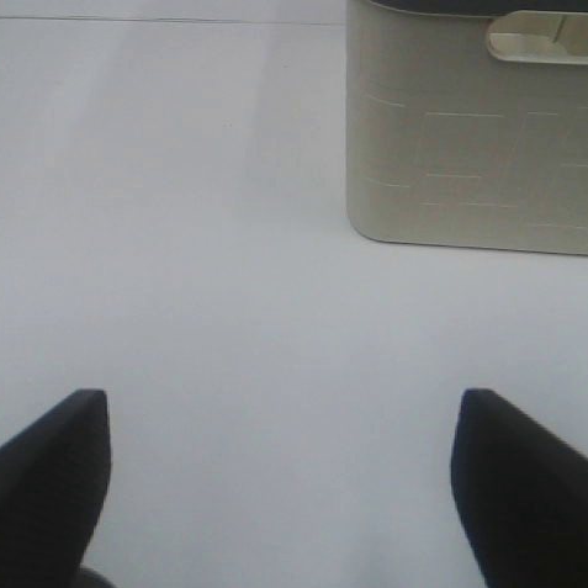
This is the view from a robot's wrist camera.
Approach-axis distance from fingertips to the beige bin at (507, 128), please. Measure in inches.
11.0
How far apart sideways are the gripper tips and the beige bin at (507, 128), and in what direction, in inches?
right: 5.6
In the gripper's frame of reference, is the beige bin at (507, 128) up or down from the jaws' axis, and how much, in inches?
up: 0.8
